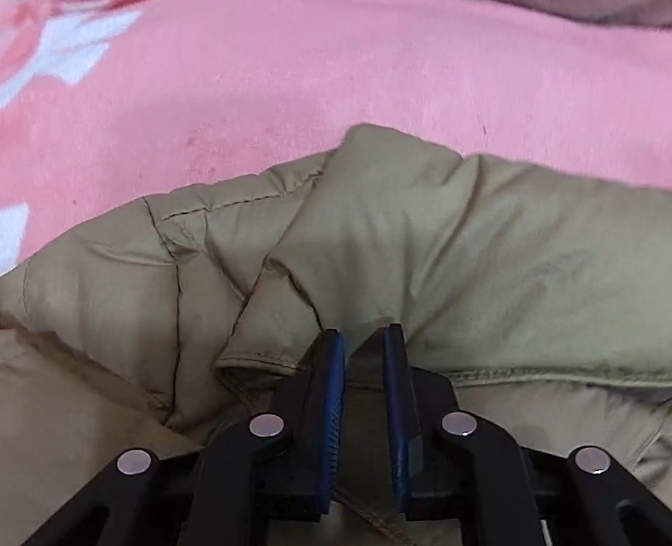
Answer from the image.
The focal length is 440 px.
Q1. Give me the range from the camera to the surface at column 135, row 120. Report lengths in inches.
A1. ~6.8 inches.

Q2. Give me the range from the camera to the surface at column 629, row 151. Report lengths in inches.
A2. ~6.0 inches.

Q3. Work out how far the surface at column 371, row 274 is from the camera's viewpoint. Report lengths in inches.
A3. ~4.6 inches.

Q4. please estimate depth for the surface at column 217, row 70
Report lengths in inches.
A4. ~7.2 inches.

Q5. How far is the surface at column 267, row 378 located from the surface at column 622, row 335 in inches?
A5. ~3.9 inches.

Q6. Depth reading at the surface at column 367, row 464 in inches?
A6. ~3.9 inches.

